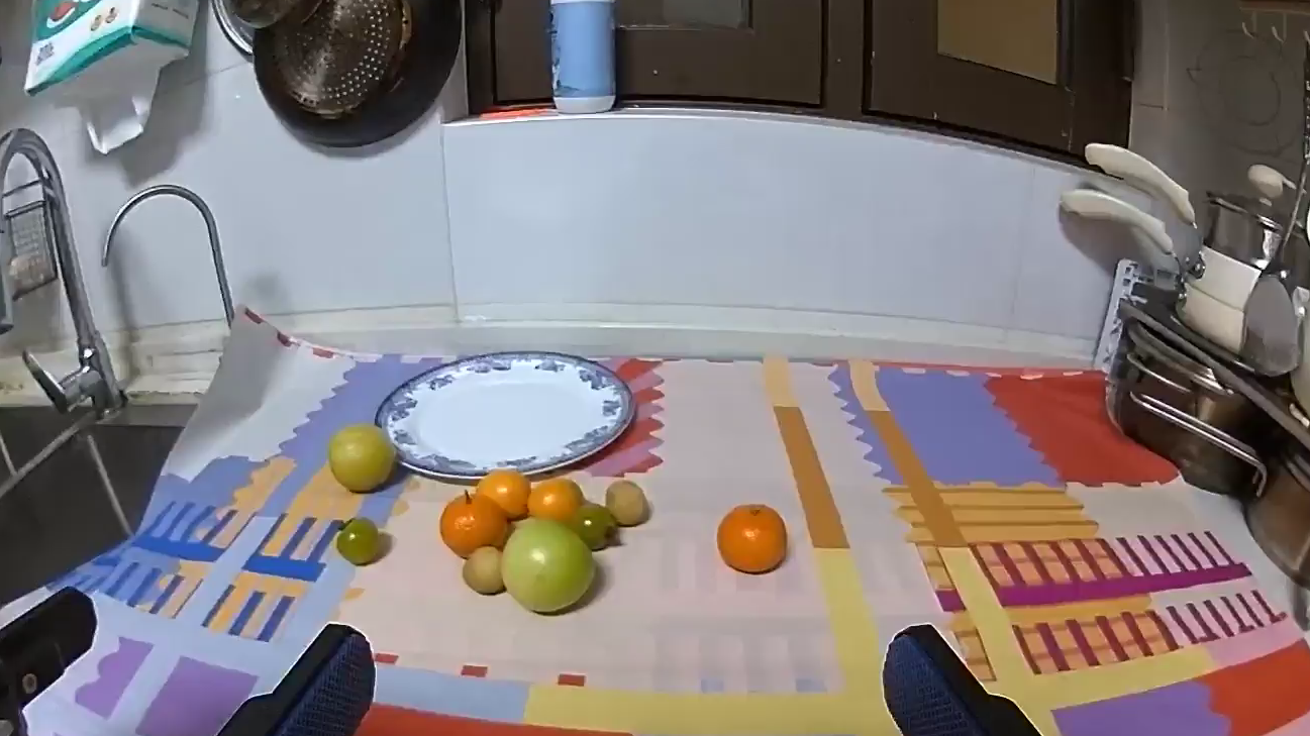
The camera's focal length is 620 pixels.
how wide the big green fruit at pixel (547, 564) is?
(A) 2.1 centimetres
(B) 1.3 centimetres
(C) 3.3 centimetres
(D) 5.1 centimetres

(D)

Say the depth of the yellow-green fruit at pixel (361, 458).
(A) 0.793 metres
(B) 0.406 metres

(B)

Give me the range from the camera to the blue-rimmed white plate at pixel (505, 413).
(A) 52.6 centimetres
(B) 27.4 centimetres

(A)

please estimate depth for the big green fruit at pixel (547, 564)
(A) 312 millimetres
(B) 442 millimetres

(A)

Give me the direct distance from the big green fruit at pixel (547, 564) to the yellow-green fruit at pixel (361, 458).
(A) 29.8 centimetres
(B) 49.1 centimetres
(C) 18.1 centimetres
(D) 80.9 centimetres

(C)

